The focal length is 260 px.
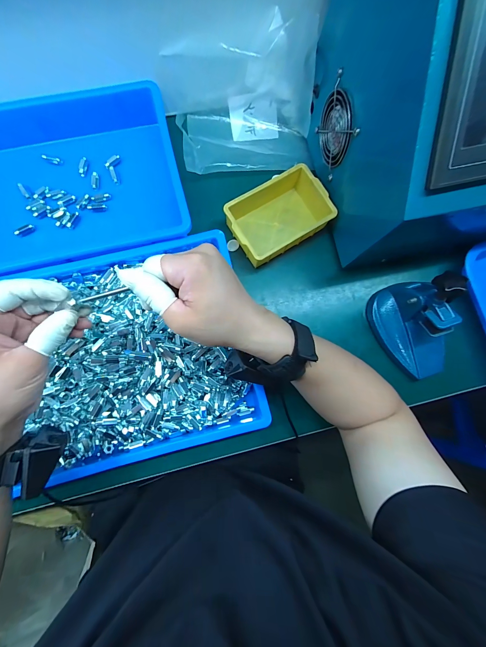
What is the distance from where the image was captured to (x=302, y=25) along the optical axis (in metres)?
0.339

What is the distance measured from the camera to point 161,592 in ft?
0.689

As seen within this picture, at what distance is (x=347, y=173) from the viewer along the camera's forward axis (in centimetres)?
38.4

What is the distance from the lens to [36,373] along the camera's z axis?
21.7cm

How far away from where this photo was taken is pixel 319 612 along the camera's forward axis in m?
0.178

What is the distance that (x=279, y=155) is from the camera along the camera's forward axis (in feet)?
1.500

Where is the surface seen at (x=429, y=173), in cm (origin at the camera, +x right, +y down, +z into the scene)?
(17.7, -14.2, 24.4)

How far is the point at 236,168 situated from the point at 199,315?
31.7 cm

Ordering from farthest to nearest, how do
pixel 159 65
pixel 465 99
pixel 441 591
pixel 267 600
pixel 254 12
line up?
pixel 159 65
pixel 254 12
pixel 465 99
pixel 267 600
pixel 441 591

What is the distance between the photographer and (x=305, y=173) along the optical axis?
0.397m

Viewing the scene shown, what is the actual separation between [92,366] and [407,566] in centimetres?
37.5

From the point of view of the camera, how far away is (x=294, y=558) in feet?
0.735

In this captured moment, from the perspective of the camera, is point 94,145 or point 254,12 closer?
point 254,12

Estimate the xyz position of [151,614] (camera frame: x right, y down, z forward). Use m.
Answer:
(-0.069, 0.220, 0.195)

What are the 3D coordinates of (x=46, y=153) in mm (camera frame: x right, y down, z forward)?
(-317, -274, 414)

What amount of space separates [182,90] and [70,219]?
0.276 m

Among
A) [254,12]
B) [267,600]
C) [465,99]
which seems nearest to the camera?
[267,600]

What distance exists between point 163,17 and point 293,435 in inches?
23.38

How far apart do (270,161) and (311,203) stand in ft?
0.351

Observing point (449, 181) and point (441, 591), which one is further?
point (449, 181)

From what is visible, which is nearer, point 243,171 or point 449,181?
point 449,181

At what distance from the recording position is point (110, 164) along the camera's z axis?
0.418 m

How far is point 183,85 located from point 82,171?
0.212 metres
